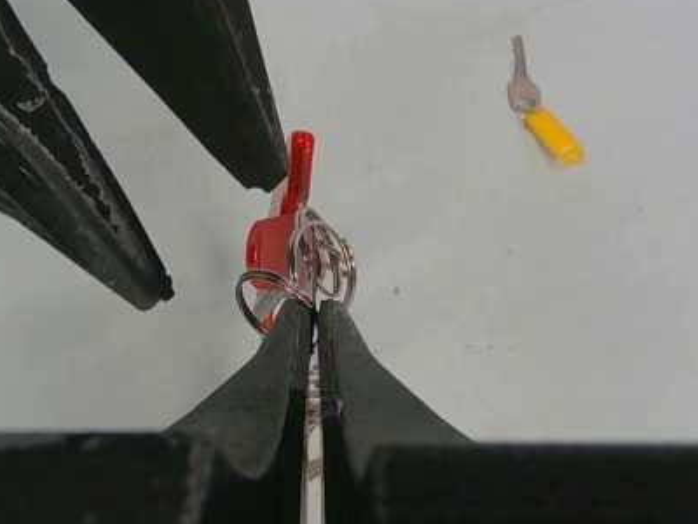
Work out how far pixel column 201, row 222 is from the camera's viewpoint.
~32.6 cm.
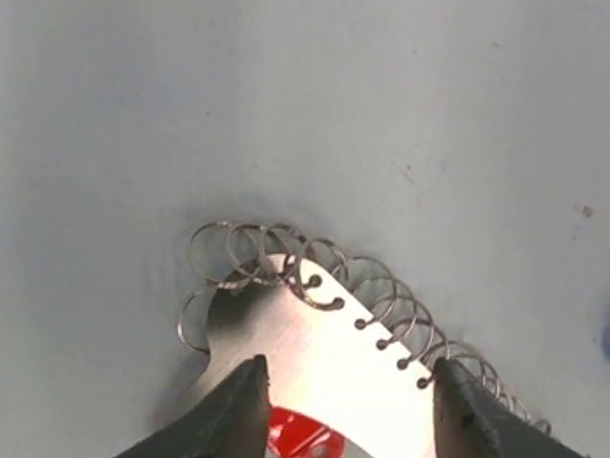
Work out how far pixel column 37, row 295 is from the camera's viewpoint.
~20.2 cm.
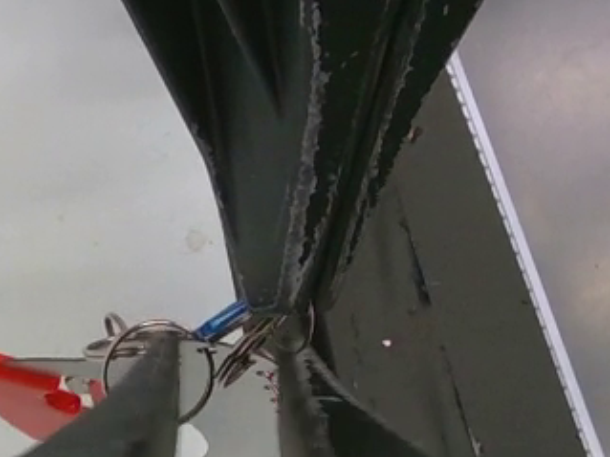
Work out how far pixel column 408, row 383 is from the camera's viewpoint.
~38.7 cm.
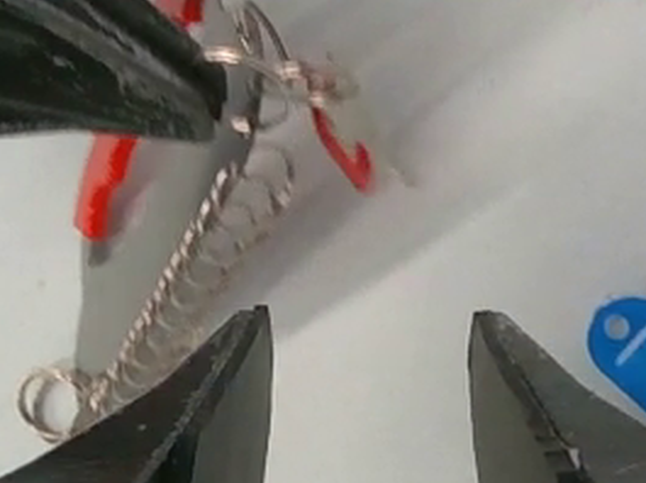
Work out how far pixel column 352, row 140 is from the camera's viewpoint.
~28.4 cm.
